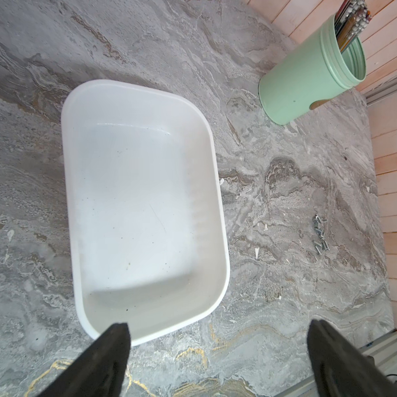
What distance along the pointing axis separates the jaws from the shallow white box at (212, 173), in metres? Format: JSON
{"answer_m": 0.205}
